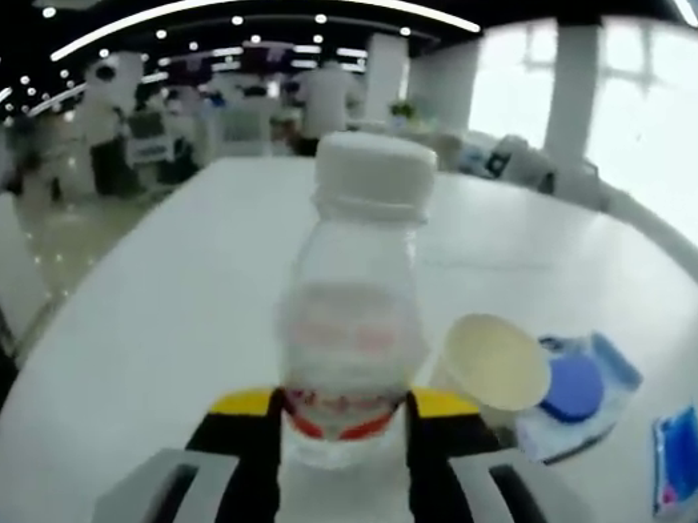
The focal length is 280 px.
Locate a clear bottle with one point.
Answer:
[349, 320]

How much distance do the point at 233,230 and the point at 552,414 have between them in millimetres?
444

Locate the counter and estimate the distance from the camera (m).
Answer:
(169, 320), 0.228 m

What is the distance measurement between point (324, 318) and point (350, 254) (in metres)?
0.021

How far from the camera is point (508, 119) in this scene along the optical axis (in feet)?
9.756

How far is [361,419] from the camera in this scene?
0.310 feet

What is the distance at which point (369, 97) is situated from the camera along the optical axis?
15.083 feet

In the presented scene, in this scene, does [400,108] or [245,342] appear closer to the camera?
[245,342]

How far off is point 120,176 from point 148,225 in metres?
2.898

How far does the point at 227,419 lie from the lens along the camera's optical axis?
0.255ft

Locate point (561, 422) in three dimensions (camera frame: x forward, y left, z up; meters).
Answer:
(0.159, -0.182, -0.133)

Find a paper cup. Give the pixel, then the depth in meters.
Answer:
(496,363), 0.134 meters

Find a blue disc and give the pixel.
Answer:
(576, 389)

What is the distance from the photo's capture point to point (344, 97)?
2136 millimetres

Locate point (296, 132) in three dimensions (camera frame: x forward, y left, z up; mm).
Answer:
(2410, 478, 1204)

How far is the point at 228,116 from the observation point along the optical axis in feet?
5.824

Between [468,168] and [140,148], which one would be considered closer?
[140,148]

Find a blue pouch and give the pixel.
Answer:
(680, 457)

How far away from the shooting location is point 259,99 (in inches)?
73.36

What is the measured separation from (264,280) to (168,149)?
2503mm

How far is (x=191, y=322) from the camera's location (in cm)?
23.0

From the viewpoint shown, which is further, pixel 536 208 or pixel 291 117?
pixel 291 117
